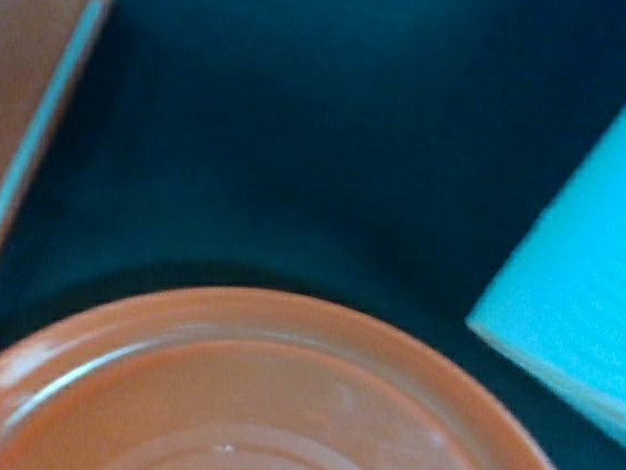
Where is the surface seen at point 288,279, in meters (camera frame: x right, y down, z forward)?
(-0.006, 0.012, 0.179)

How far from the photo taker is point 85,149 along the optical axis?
0.180 metres

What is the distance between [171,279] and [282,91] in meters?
0.058

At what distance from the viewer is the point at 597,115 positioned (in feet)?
0.581

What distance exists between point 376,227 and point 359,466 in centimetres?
6.2

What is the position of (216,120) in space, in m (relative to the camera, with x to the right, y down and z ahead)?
(-0.025, -0.030, 0.179)

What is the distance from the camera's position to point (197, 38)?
18.0 centimetres

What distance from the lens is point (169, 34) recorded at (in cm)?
18.0

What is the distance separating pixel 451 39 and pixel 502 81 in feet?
0.056

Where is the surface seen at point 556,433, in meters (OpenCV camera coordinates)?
(0.063, 0.051, 0.177)

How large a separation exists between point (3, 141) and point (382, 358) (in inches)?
4.26

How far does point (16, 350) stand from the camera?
161 millimetres

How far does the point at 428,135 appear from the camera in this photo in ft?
0.584

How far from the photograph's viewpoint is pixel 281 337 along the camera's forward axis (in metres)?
0.174

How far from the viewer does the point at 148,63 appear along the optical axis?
0.180 meters

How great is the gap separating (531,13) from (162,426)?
143 millimetres

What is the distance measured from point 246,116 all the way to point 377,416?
85 millimetres

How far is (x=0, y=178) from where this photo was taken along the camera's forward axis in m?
0.172
